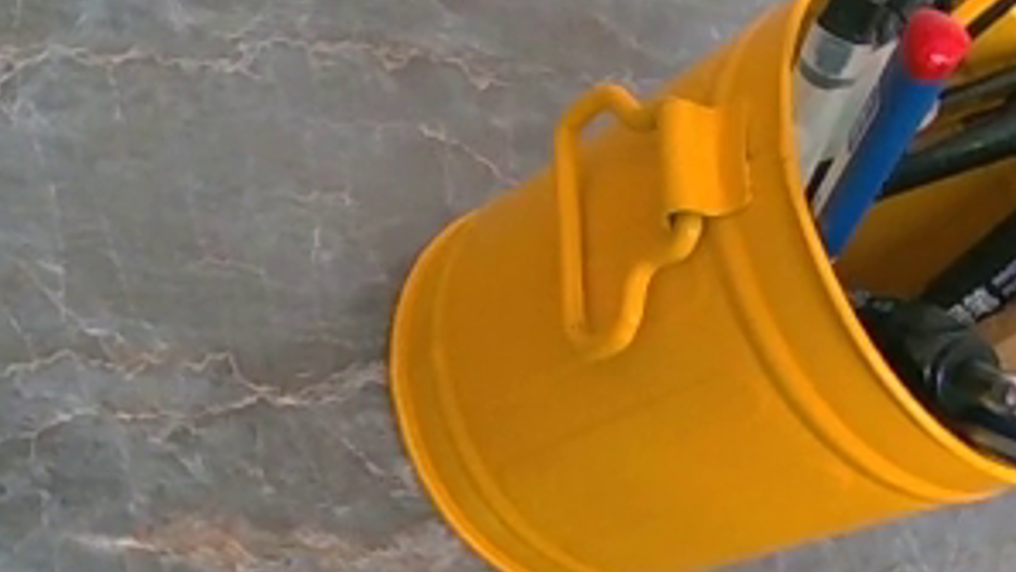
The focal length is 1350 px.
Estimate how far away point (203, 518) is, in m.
0.244
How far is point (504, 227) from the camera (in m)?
0.252
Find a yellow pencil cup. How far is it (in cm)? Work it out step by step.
Location: (644, 395)
Opposite edges: (621, 90), (863, 523)
Size in the image = sqrt((863 - 621)^2 + (523 - 90)^2) = 496 px
Real size: about 8.1 cm
Depth = focal length * real size / size in the image = 1350 * 8.1 / 496 = 22.0 cm
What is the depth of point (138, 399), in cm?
24.1
